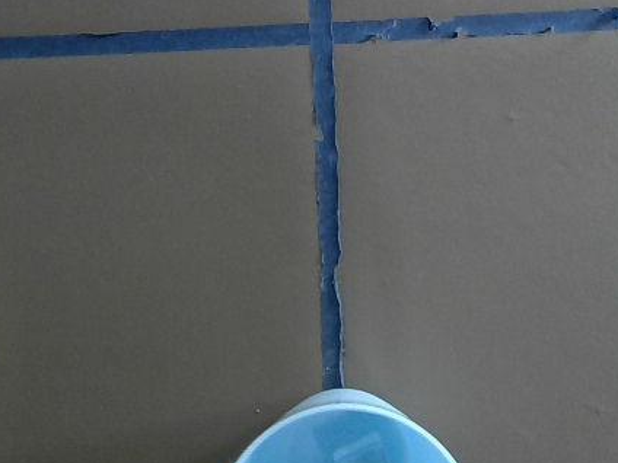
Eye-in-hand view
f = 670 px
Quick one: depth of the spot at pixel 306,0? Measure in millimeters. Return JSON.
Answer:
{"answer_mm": 289}
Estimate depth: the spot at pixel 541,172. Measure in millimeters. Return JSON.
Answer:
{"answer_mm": 281}
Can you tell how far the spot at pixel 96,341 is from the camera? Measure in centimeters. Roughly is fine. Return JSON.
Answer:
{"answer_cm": 29}
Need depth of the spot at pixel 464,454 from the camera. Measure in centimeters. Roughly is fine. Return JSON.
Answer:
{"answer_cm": 28}
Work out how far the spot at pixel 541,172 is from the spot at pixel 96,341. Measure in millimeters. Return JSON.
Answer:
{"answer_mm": 200}
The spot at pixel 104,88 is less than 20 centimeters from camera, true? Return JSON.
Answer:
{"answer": false}
